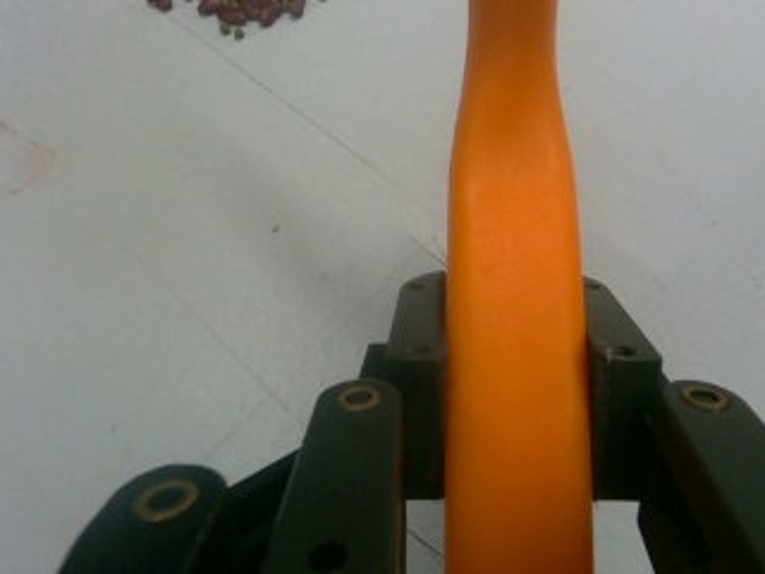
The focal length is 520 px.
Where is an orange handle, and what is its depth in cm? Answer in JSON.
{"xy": [519, 448], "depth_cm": 7.7}
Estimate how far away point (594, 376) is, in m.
0.08
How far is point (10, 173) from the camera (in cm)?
22.3
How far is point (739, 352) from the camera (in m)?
0.19
